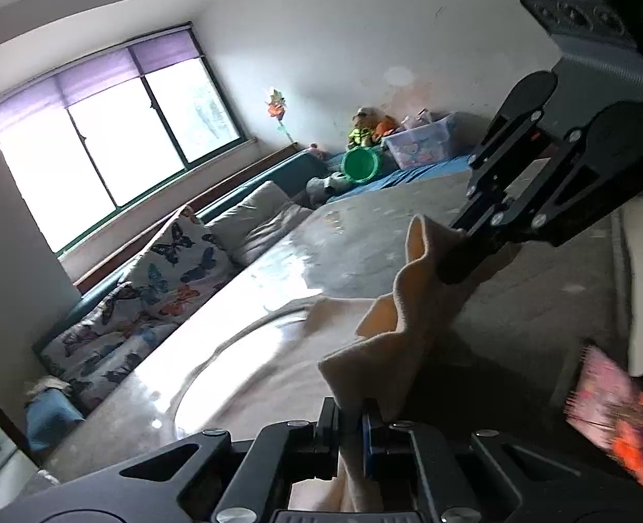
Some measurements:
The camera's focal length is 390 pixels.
Is the spot at pixel (270, 480) farther from the camera than the spot at pixel (319, 447), or is it the other way around? Tell me briefly. Answer: It would be the spot at pixel (319, 447).
Is the spot at pixel (429, 140) farther from the camera than the spot at pixel (172, 206), or is it the other way around? Tell me briefly. Answer: It would be the spot at pixel (172, 206).
Is the spot at pixel (155, 10) farther from the camera than the spot at pixel (623, 297), or is it the other way around? Tell me briefly. Answer: It would be the spot at pixel (155, 10).
Work out how far the spot at pixel (493, 165) is from the camera's viewpoint. Round it. Tell me briefly. Answer: That's 20 cm.
Taking depth into account, what's the distance between the spot at pixel (270, 480) and the spot at pixel (429, 140)? Round it. Tell me briefly. Answer: Looks like 232 cm.
